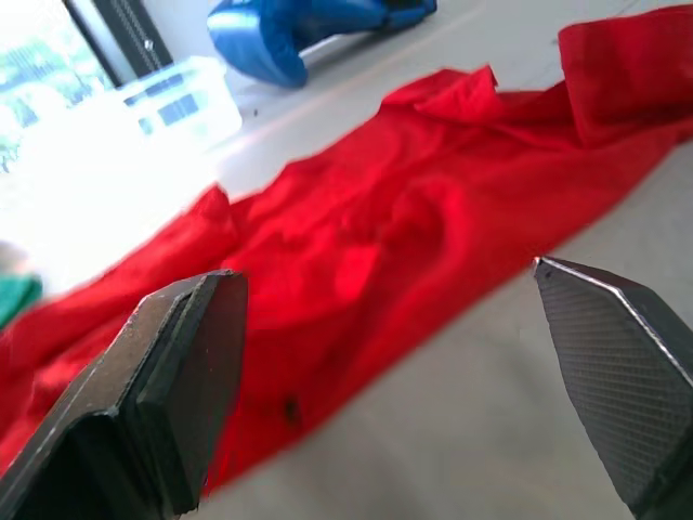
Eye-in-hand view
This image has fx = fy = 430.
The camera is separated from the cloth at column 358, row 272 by 6.7 in.
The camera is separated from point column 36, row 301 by 9.8 in.
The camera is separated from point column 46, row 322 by 8.1 in.
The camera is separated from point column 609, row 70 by 7.7 in.
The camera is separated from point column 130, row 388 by 2.2 in.
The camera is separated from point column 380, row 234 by 7.4 in.
